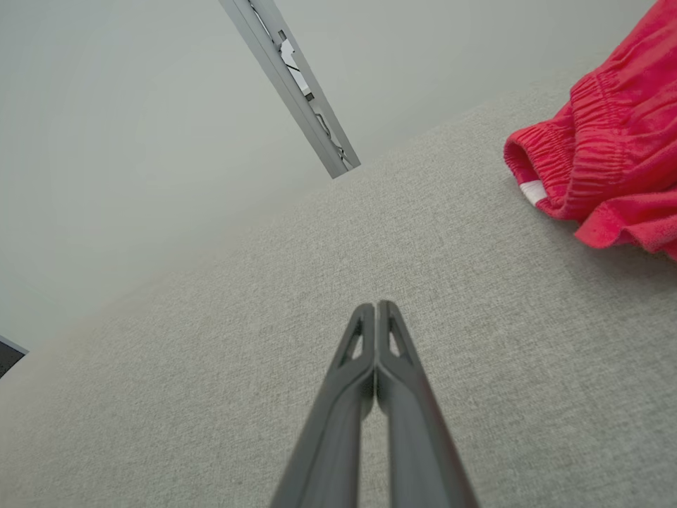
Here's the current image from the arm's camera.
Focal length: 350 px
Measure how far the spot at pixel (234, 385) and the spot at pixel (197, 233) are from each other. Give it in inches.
Around 24.4 inches, point to point.
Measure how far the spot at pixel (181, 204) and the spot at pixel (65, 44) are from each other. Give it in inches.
Around 11.6 inches, point to point.
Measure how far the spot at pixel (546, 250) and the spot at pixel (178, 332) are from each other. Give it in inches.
Around 11.4 inches, point to point.
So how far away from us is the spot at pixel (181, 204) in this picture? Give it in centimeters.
74.3 centimeters.
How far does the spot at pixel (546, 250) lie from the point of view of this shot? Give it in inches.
Roughly 6.9 inches.
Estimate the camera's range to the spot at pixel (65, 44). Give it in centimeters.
Its depth is about 58.7 centimeters.
